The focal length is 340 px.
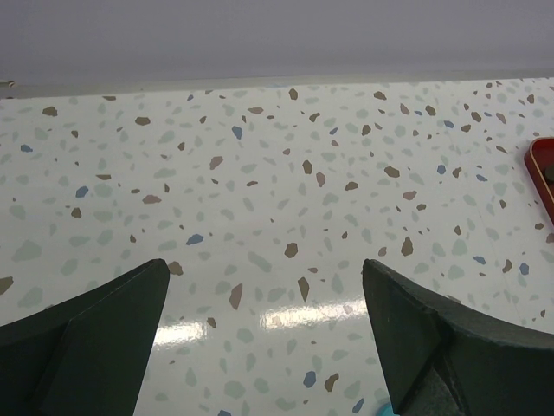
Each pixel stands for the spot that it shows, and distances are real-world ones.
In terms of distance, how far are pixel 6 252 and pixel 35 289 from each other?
0.05m

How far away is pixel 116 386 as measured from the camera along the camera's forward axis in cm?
10.1

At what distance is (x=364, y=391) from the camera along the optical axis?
1.103 ft

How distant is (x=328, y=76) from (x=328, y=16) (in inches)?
3.25

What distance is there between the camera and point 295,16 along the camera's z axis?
0.43 m

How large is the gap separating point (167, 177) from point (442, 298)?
0.37 metres

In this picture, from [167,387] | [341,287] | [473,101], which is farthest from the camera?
[473,101]

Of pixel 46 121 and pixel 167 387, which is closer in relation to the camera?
pixel 167 387

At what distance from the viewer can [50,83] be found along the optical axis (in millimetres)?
449

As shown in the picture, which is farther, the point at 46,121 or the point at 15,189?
the point at 46,121

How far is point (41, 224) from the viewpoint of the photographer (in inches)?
14.50

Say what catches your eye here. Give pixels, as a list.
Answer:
- red tray (544, 165)

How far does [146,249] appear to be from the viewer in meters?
0.37

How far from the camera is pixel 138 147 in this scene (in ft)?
1.37

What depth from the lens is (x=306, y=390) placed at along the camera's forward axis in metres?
0.33

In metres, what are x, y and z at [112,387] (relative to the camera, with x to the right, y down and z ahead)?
(-0.050, 0.052, 0.098)

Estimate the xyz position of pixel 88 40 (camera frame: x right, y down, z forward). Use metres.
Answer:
(-0.249, -0.219, 0.428)

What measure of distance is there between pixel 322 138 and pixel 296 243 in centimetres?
15.4
